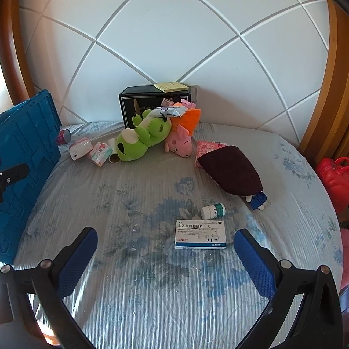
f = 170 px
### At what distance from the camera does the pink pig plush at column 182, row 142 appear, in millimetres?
Maybe 553 millimetres.

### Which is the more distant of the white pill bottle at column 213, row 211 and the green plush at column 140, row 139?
My answer is the green plush.

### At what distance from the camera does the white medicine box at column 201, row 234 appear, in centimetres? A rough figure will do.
Roughly 37 centimetres from the viewpoint.

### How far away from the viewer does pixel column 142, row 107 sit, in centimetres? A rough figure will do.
Looks like 61 centimetres.

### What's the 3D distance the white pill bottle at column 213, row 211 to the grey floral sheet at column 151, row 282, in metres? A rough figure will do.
0.23 metres or so.

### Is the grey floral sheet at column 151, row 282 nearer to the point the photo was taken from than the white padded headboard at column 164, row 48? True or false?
True

